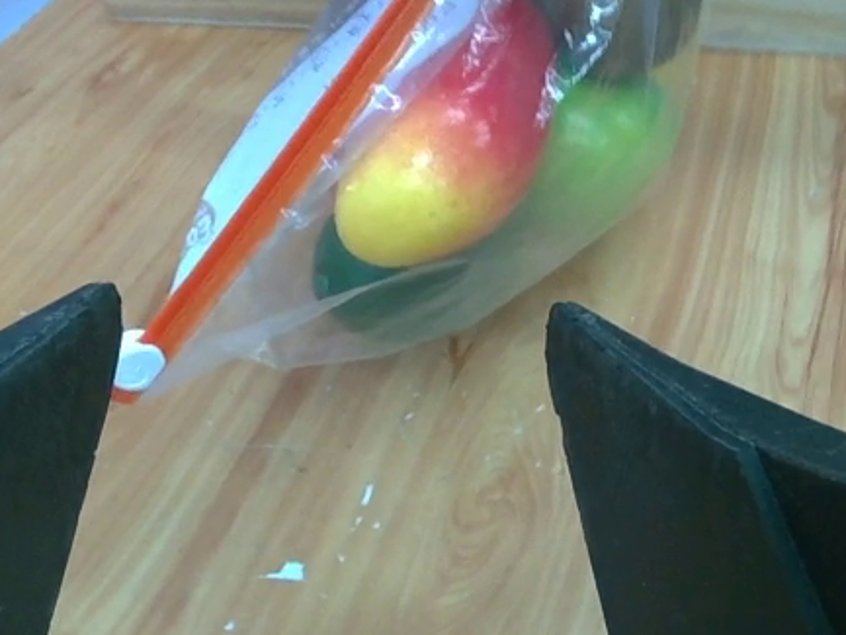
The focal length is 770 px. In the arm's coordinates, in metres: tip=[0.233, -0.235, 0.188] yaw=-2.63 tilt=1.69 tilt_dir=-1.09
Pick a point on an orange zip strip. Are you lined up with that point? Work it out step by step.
Orange zip strip: pixel (329, 120)
Where the gripper would land if lowered straight down: (454, 625)
Gap right in the image ~ -0.004 m
Gap up in the image ~ 0.071 m
Image right, in the arm's axes = (cos(yaw), sin(yaw)) = (cos(-2.63), sin(-2.63)) = (-0.872, -0.490)
Image up, in the arm's axes = (-sin(yaw), cos(yaw)) = (0.490, -0.872)
Move = gap right * image right + gap up * image up = -0.004 * (-0.872, -0.490) + 0.071 * (0.490, -0.872) = (0.038, -0.060) m
Goal = tip + move = (0.233, -0.235) + (0.038, -0.060) = (0.271, -0.295) m
Distance to move = sqrt(0.038**2 + (-0.060)**2) = 0.071 m
Lined up (within 0.02 m)? 0.071 >= 0.02, so no
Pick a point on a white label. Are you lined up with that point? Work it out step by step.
White label: pixel (454, 12)
Where the gripper would land if lowered straight down: (454, 625)
Gap right in the image ~ 0.034 m
Gap up in the image ~ 0.095 m
Image right, in the arm's axes = (cos(yaw), sin(yaw)) = (cos(-2.63), sin(-2.63)) = (-0.872, -0.490)
Image up, in the arm's axes = (-sin(yaw), cos(yaw)) = (0.490, -0.872)
Move = gap right * image right + gap up * image up = 0.034 * (-0.872, -0.490) + 0.095 * (0.490, -0.872) = (0.017, -0.100) m
Goal = tip + move = (0.233, -0.235) + (0.017, -0.100) = (0.250, -0.335) m
Distance to move = sqrt(0.017**2 + (-0.100)**2) = 0.101 m
Lined up (within 0.02 m)? 0.101 >= 0.02, so no
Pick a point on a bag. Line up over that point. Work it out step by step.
Bag: pixel (475, 110)
Where the gripper would land if lowered straight down: (454, 625)
Gap right in the image ~ 0.035 m
Gap up in the image ~ 0.085 m
Image right, in the arm's axes = (cos(yaw), sin(yaw)) = (cos(-2.63), sin(-2.63)) = (-0.872, -0.490)
Image up, in the arm's axes = (-sin(yaw), cos(yaw)) = (0.490, -0.872)
Move = gap right * image right + gap up * image up = 0.035 * (-0.872, -0.490) + 0.085 * (0.490, -0.872) = (0.011, -0.091) m
Goal = tip + move = (0.233, -0.235) + (0.011, -0.091) = (0.244, -0.326) m
Distance to move = sqrt(0.011**2 + (-0.091)**2) = 0.092 m
Lined up to begin with (within 0.02 m)? 0.092 >= 0.02, so no
